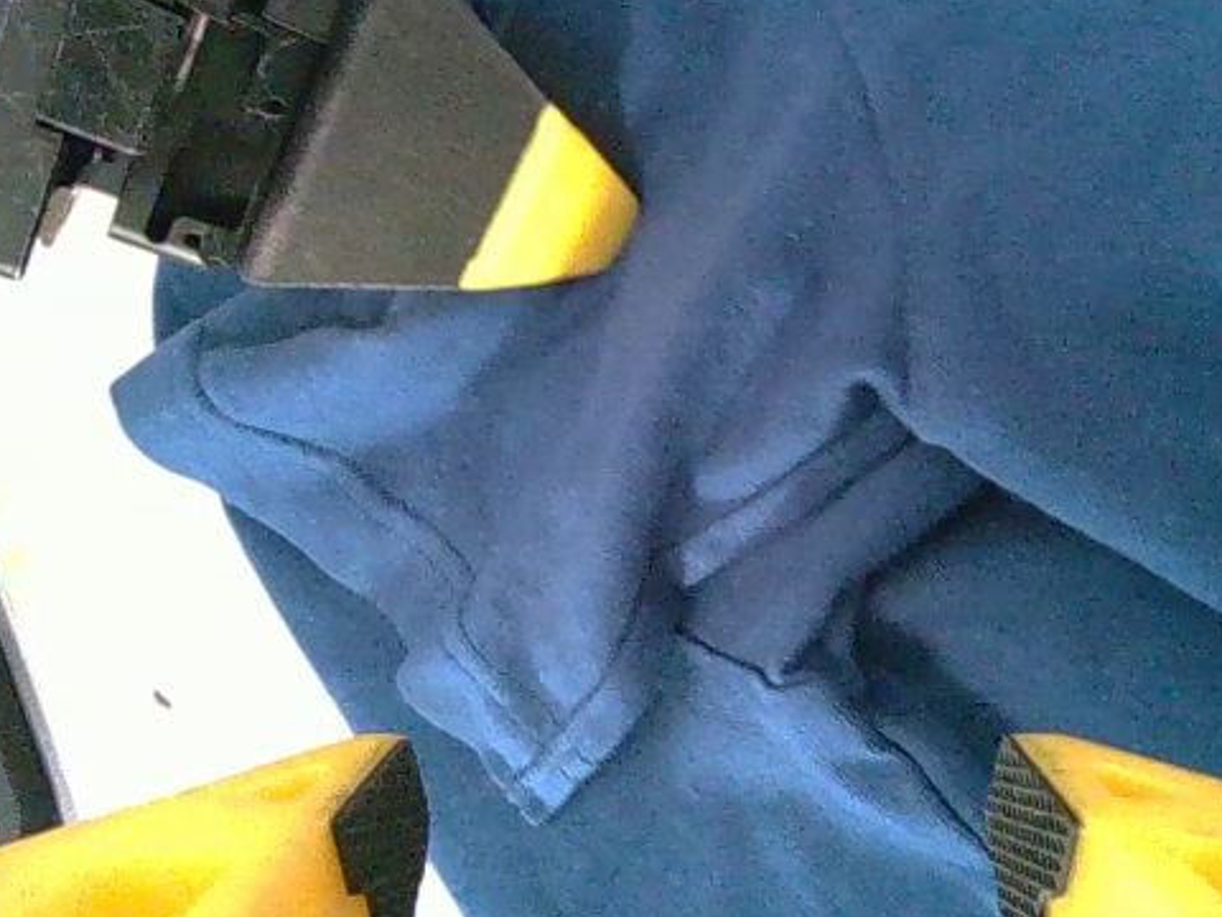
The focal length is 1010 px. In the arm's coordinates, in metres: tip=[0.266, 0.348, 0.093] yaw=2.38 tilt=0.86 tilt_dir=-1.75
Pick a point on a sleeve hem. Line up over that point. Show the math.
Sleeve hem: pixel (525, 719)
Where the gripper would land: (961, 731)
Gap right in the image ~ -0.079 m
Gap up in the image ~ 0.000 m
Image right, in the arm's axes = (cos(yaw), sin(yaw)) = (cos(2.38), sin(2.38)) = (-0.724, 0.690)
Image up, in the arm's axes = (-sin(yaw), cos(yaw)) = (-0.690, -0.724)
Move = gap right * image right + gap up * image up = -0.079 * (-0.724, 0.690) + 0.000 * (-0.690, -0.724) = (0.057, -0.055) m
Target = tip + move = (0.266, 0.348) + (0.057, -0.055) = (0.323, 0.293) m
Distance to move = sqrt(0.057**2 + (-0.055)**2) = 0.079 m
Lined up before the move (within 0.02 m)? 0.079 >= 0.02, so no
